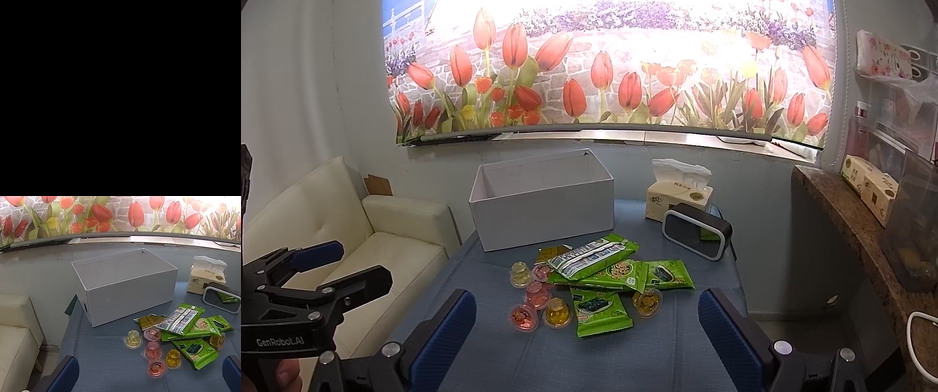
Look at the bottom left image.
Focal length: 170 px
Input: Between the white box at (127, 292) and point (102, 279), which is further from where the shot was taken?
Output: point (102, 279)
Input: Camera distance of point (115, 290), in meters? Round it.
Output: 0.45 m
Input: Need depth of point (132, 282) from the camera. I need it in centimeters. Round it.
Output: 46 cm
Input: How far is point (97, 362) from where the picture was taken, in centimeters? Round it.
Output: 38 cm
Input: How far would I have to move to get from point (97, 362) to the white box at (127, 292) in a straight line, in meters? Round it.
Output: 0.20 m
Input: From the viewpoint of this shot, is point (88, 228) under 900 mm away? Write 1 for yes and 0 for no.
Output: 1
